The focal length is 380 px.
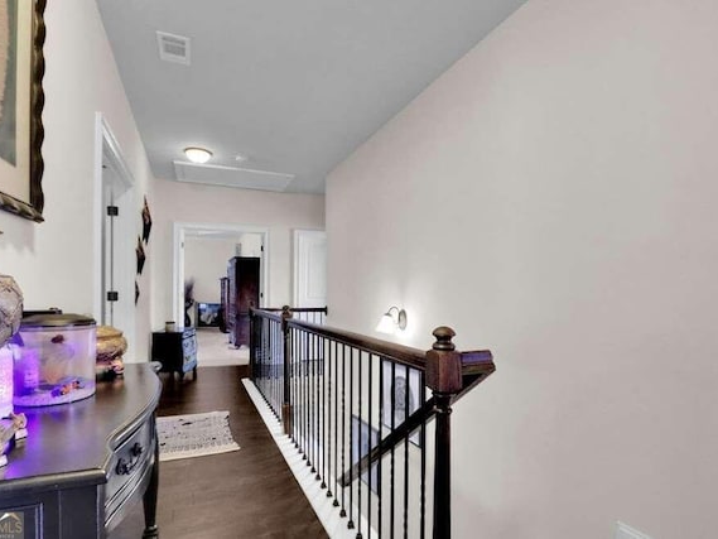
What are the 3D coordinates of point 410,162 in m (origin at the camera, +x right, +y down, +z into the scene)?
(0.42, -0.89, 3.19)

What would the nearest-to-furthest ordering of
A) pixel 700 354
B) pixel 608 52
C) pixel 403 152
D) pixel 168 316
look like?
pixel 700 354 < pixel 608 52 < pixel 403 152 < pixel 168 316

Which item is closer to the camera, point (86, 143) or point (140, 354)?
point (86, 143)

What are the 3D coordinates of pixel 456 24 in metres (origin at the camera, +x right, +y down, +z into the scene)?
(0.55, -1.40, 2.21)

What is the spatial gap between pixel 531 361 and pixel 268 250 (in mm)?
4464

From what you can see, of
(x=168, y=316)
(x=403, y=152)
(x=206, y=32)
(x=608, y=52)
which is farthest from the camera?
(x=168, y=316)

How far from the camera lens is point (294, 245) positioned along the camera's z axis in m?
5.88

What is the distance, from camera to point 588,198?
1.74m

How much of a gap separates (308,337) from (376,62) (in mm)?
1893

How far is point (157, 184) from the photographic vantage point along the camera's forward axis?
202 inches

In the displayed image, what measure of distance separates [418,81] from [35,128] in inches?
94.0

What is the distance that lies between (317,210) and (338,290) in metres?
2.03

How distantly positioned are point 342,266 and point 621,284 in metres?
3.15

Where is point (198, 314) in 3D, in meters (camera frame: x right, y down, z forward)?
(-4.40, 1.24, 10.35)

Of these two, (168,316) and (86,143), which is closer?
(86,143)

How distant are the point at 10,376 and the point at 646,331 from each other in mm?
1996

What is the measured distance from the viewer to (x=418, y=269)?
9.90 ft

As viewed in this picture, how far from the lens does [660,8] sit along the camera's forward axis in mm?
1492

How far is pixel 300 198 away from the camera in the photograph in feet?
19.8

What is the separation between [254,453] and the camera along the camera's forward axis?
2.59m

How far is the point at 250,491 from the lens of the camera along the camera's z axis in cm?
213

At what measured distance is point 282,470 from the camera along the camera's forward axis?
2.40m

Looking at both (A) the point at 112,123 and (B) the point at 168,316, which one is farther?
(B) the point at 168,316
